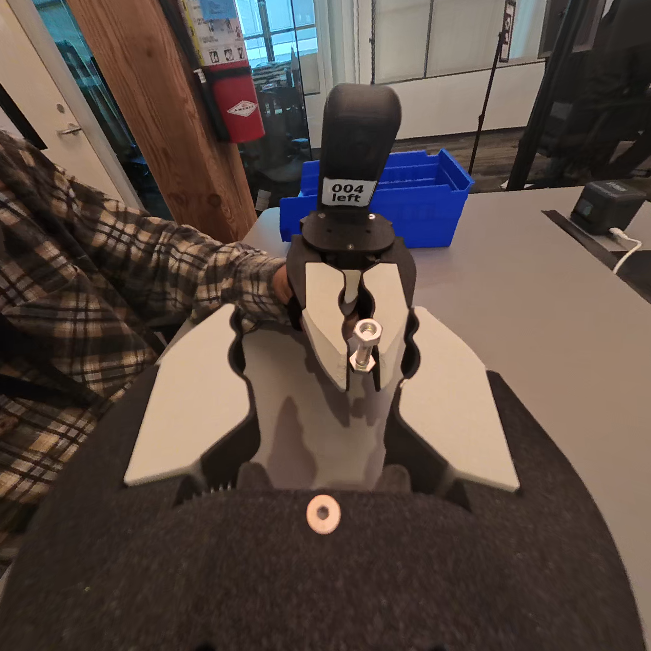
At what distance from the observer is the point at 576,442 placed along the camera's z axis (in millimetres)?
219

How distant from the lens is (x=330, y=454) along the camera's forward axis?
9.18 inches

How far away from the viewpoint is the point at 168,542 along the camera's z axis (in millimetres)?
45

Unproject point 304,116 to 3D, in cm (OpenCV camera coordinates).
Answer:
(-16.6, -169.0, 220.5)

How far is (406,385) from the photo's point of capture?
0.267ft

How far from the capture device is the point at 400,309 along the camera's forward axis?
0.176 meters

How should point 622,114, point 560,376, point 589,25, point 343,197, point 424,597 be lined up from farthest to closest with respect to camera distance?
point 622,114 > point 589,25 > point 560,376 > point 343,197 > point 424,597

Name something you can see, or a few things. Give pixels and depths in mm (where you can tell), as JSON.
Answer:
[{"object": "white cable", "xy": [616, 233]}, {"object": "nut", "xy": [361, 366], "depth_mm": 156}, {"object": "grey table", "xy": [511, 317], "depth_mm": 327}, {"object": "blue plastic bin", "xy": [430, 211], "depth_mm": 413}]

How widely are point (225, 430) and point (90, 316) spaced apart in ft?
1.112

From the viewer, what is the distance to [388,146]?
0.562ft

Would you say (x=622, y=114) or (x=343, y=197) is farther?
(x=622, y=114)

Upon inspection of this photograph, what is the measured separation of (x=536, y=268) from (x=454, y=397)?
1.379 ft

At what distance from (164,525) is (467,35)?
5.638 metres

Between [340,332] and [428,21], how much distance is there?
213.59 inches

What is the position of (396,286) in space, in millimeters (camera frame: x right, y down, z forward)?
(48, -27, 187)

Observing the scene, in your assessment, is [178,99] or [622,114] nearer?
[178,99]

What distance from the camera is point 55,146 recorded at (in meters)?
1.547

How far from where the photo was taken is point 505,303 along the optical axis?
344 mm
